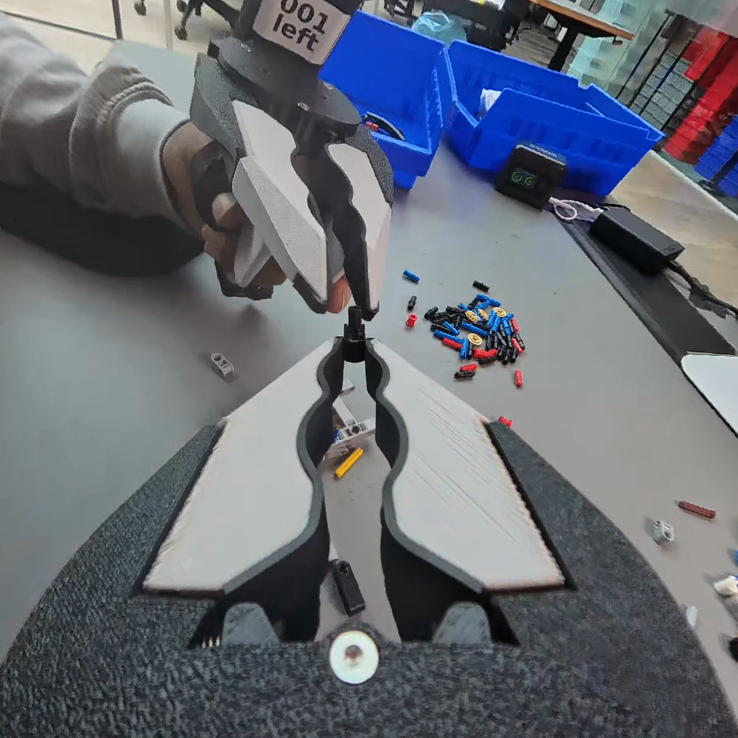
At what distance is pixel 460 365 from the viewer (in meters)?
0.334

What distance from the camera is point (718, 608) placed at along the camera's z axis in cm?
25.2

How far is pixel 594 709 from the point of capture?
0.046m

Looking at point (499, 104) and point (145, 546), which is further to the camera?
point (499, 104)

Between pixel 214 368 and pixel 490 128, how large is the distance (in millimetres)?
525

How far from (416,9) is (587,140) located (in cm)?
587.9

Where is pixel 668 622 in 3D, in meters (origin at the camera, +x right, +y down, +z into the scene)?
(0.042, 0.036, 0.059)

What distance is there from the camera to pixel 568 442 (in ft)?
1.020

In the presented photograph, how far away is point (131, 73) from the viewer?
0.851 ft

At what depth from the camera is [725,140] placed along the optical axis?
13.324 ft

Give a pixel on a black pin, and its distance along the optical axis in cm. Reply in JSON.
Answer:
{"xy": [354, 325], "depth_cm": 14.7}

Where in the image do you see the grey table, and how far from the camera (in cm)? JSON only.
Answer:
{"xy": [72, 371], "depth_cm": 23.6}

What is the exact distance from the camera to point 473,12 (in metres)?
2.196

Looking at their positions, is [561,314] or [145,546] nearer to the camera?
[145,546]

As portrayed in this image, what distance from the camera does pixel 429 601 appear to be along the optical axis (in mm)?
70

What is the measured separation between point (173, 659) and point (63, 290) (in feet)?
0.969

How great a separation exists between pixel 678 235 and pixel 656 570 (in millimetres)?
3352

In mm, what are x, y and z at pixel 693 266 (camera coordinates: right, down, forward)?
(1901, -586, 2561)
